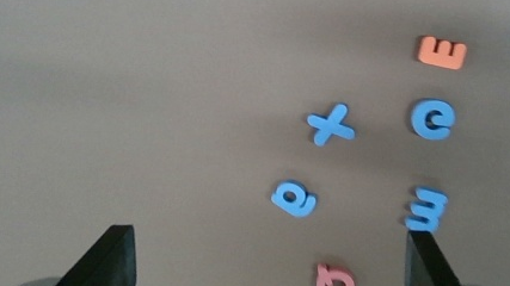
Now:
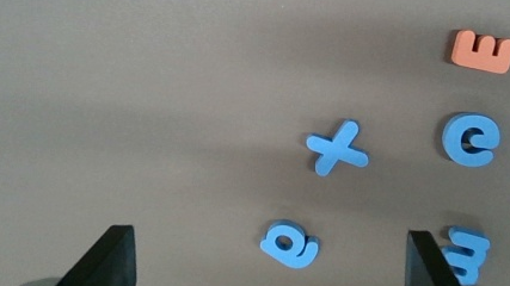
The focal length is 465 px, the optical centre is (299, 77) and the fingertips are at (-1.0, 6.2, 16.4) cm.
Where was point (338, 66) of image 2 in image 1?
[332, 61]
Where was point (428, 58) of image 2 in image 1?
[400, 56]
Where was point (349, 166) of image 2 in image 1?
[340, 138]
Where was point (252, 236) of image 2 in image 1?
[264, 191]
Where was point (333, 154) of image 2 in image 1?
[328, 129]
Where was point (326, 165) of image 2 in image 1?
[322, 137]
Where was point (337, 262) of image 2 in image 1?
[330, 213]
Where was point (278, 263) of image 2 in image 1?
[285, 213]
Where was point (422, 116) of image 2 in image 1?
[395, 100]
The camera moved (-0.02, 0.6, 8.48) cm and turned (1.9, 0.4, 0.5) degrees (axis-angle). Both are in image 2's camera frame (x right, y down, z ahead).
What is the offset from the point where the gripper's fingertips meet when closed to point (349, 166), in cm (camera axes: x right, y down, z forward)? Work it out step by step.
In image 1: (340, 138)
Lens distortion: small
With the camera's turn undone = (340, 138) rotated by (-1.9, -0.4, -0.5) degrees = (338, 153)
Shift in y = 153 − 166 = -13 px
Pixels from centre = 153 − 77 = 76 px
Depth = (focal length × move down − pixels from centre × move ahead) / shift = (465 × 0.6 − 76 × 8.48) / (-13) = (279 − 644.48) / (-13) = -365.48 / (-13) = 28.1 cm
Right of the camera = (x − centre x) × depth / focal length = (349 − 299) × 28.1 / 465 = 3.0 cm
Down from the camera = (y − centre y) × depth / focal length = (166 − 77) × 28.1 / 465 = 5.4 cm
From the fingertips = (right, down, depth) − fingertips = (3.0, 5.4, 28.1) − (-1.0, 6.2, 16.4) = (4.0, -0.8, 11.7) cm
Between the fingers? no
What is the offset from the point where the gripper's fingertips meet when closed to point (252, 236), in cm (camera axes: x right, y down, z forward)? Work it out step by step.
In image 1: (264, 191)
Lens distortion: small
With the camera's turn undone = (264, 191) rotated by (-1.9, -0.4, -0.5) degrees = (261, 208)
Shift in y = 208 − 236 = -28 px
Pixels from centre = 208 − 77 = 131 px
Depth = (focal length × move down − pixels from centre × move ahead) / shift = (465 × 0.6 − 131 × 8.48) / (-28) = (279 − 1110.88) / (-28) = -831.88 / (-28) = 29.7 cm
Right of the camera = (x − centre x) × depth / focal length = (252 − 299) × 29.7 / 465 = -3.0 cm
Down from the camera = (y − centre y) × depth / focal length = (236 − 77) × 29.7 / 465 = 10.2 cm
From the fingertips = (right, down, depth) − fingertips = (-3.0, 10.2, 29.7) − (-1.0, 6.2, 16.4) = (-2.0, 4.0, 13.3) cm
Between the fingers? no
